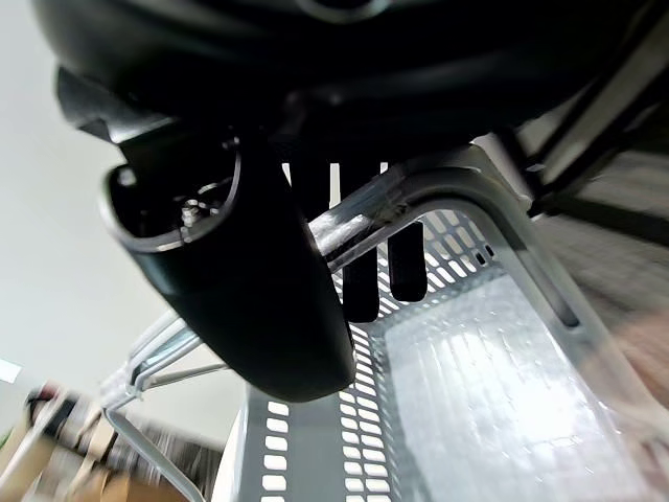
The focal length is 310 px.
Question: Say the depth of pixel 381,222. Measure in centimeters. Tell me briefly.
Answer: Relative to the camera, pixel 381,222 sits at a depth of 8.5 centimeters.

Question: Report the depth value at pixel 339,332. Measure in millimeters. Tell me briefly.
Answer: Looking through the camera, pixel 339,332 is about 77 millimeters away.

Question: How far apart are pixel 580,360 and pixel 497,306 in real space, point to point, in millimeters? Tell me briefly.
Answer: The distance separating pixel 580,360 and pixel 497,306 is roughly 215 millimeters.

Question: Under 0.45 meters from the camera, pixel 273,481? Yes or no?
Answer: yes

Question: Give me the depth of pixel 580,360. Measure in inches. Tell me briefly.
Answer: The camera sees pixel 580,360 at a depth of 4.1 inches.

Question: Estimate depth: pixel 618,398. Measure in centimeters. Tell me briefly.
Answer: Pixel 618,398 has a depth from the camera of 10.4 centimeters.

